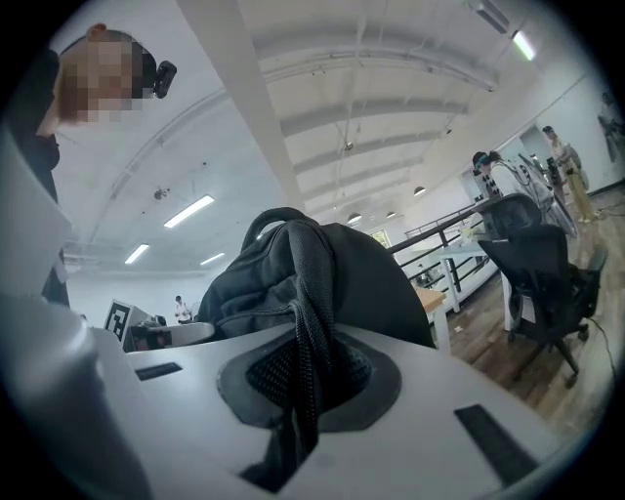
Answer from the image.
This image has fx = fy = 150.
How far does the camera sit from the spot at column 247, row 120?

Around 0.75 m.

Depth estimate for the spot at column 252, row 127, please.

About 0.82 m.

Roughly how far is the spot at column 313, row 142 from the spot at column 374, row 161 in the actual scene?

Somewhere around 2.67 m.

